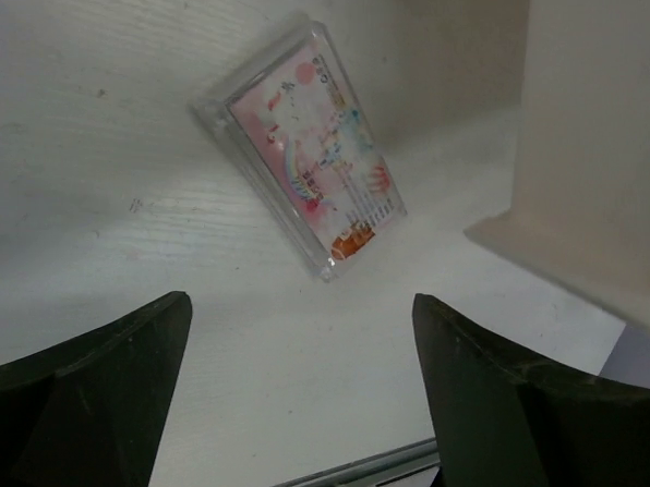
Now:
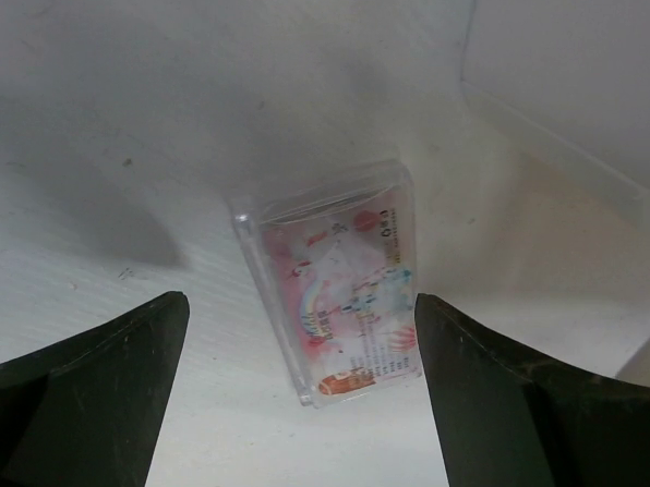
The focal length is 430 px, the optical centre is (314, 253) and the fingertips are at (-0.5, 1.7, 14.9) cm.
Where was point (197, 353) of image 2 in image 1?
[222, 269]
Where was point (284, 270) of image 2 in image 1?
[260, 140]
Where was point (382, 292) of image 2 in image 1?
[343, 138]
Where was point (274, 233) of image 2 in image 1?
[240, 105]
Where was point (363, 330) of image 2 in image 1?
[344, 181]
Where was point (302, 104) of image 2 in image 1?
out of view
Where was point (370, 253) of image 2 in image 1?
[320, 102]
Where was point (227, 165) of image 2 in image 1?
[178, 66]
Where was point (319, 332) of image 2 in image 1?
[310, 195]
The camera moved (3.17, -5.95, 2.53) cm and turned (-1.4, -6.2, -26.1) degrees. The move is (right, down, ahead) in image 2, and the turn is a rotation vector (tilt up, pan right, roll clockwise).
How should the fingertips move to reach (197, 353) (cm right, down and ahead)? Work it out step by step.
Match in image 1: (222, 269)
Lens distortion: small
With the camera's turn undone = (222, 269) rotated by (1.4, 6.2, 26.1) degrees = (273, 228)
Disparity in y = 228 - 353 = -125 px
Pixels from centre = 228 - 253 = -25 px
Depth = (focal length * move down - pixels from centre * move ahead) / disparity = (430 * (-5.95) - (-25) * 2.53) / (-125) = (-2558.5 - (-63.25)) / (-125) = -2495.25 / (-125) = 20.0 cm
Right of the camera = (x - centre x) * depth / focal length = (197 - 314) * 20.0 / 430 = -5.4 cm
Down from the camera = (y - centre y) * depth / focal length = (353 - 253) * 20.0 / 430 = 4.7 cm
Offset = (right, down, depth) - fingertips = (-5.4, 4.7, 20.0) - (-0.5, 1.7, 14.9) = (-4.9, 3.0, 5.1) cm
Would closing now pinch that exact spot? no
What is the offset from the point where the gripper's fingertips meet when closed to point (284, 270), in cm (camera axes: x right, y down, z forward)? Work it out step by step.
Match in image 1: (260, 140)
Lens distortion: small
With the camera's turn undone = (260, 140) rotated by (1.4, 6.2, 26.1) degrees = (363, 127)
Disparity in y = 127 - 270 = -143 px
Pixels from centre = 127 - 253 = -126 px
Depth = (focal length * move down - pixels from centre * move ahead) / disparity = (430 * (-5.95) - (-126) * 2.53) / (-143) = (-2558.5 - (-318.78)) / (-143) = -2239.72 / (-143) = 15.7 cm
Right of the camera = (x - centre x) * depth / focal length = (284 - 314) * 15.7 / 430 = -1.1 cm
Down from the camera = (y - centre y) * depth / focal length = (270 - 253) * 15.7 / 430 = 0.6 cm
Offset = (right, down, depth) - fingertips = (-1.1, 0.6, 15.7) - (-0.5, 1.7, 14.9) = (-0.6, -1.1, 0.8) cm
Would closing now pinch that exact spot? maybe
